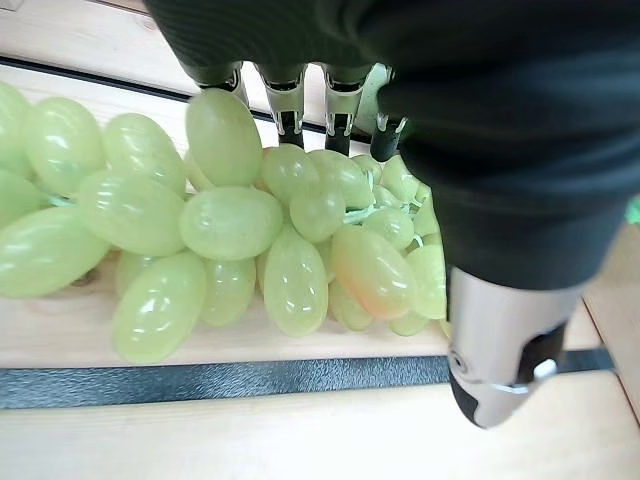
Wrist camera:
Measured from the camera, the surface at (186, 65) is 92 millimetres away.
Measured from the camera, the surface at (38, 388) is 98 millimetres away.
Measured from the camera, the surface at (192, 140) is 97 millimetres away.
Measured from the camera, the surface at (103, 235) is 87 millimetres away.
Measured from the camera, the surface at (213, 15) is 65 millimetres away.
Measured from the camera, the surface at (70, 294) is 110 millimetres away.
